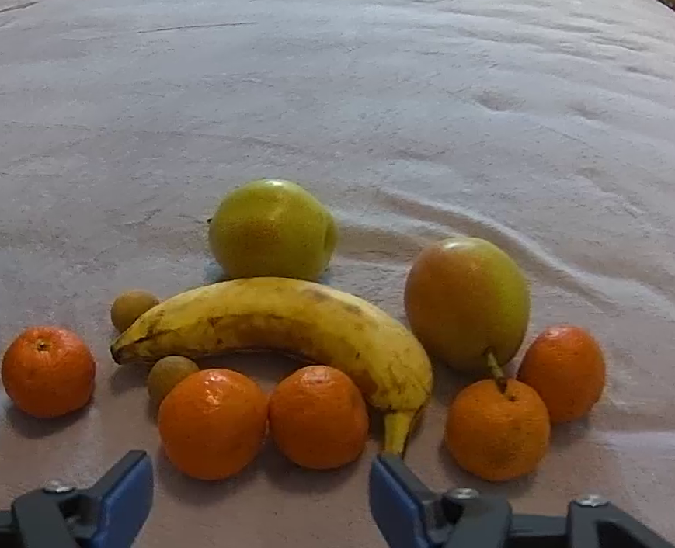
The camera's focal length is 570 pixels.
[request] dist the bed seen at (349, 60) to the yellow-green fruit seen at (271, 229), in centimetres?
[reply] 35.0
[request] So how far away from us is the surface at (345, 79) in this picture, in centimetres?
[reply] 54.8
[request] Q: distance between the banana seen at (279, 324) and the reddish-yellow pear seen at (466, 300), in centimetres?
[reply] 8.8
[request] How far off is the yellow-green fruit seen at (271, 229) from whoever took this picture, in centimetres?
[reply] 30.4
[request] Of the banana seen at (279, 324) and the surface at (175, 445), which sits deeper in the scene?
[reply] banana seen at (279, 324)
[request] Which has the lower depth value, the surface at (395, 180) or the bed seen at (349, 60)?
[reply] surface at (395, 180)
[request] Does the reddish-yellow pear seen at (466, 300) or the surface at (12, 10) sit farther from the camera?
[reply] surface at (12, 10)
